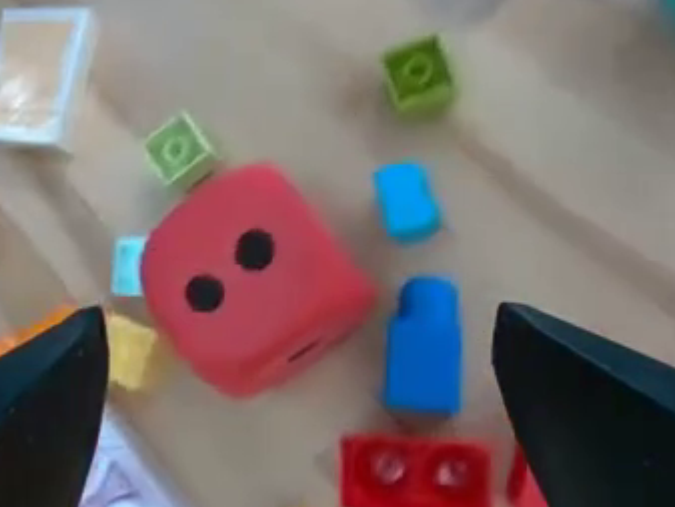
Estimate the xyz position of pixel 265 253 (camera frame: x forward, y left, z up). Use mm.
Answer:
(266, 30, 0)

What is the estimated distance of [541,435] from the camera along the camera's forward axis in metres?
0.098

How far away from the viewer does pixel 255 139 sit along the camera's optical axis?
1.201 ft

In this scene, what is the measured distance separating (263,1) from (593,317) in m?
0.250

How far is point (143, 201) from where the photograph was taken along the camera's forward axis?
1.222 ft

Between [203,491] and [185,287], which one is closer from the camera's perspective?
[185,287]

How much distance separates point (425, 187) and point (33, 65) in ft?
0.848

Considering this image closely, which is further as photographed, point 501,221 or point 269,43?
point 269,43

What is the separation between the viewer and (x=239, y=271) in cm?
26.7

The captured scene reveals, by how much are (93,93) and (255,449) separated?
0.239 m

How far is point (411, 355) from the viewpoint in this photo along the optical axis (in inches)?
11.61

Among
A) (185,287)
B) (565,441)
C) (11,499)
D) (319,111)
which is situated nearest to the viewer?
(11,499)

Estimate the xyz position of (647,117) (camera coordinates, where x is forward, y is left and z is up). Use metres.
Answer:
(0.327, -0.146, 0.065)

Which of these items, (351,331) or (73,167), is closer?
(351,331)

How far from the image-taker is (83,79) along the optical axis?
392 millimetres

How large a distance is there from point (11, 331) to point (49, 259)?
0.160 feet

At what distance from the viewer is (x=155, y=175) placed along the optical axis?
0.375 m

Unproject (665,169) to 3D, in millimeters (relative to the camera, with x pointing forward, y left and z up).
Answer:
(321, -151, 39)

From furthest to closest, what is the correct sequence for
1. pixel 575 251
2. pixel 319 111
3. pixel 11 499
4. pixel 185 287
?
pixel 319 111 > pixel 575 251 > pixel 185 287 > pixel 11 499

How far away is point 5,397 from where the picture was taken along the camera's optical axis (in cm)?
7.0

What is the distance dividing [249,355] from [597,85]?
21.7 centimetres

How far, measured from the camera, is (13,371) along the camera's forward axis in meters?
0.076

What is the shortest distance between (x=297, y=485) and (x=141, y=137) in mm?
217
